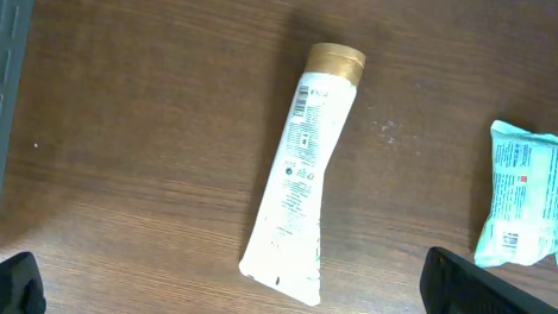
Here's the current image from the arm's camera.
1. gripper to the white tan-capped plastic tube near (282,255): go left or go right? Answer in a sentence.
Horizontally, the white tan-capped plastic tube near (282,255) is offset from the gripper to the right.
2. Along the direction of approach, how far does the white tan-capped plastic tube near (282,255) lie ahead of the tips? Answer in a sentence.
The along-axis distance from the fingertips to the white tan-capped plastic tube near (282,255) works out to 176 mm.
